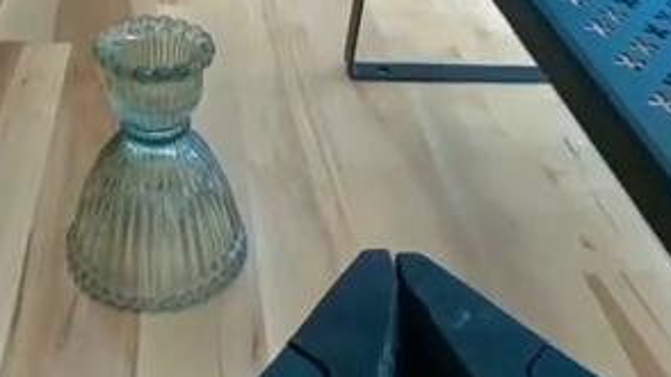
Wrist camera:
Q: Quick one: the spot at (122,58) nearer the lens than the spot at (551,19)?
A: Nope.
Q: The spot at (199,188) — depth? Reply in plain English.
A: Approximately 0.269 m.
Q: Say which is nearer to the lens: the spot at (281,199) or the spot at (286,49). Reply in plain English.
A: Going with the spot at (281,199).
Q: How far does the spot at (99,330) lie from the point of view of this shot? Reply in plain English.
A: Close to 0.262 m.
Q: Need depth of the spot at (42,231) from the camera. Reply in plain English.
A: That's 0.293 m.
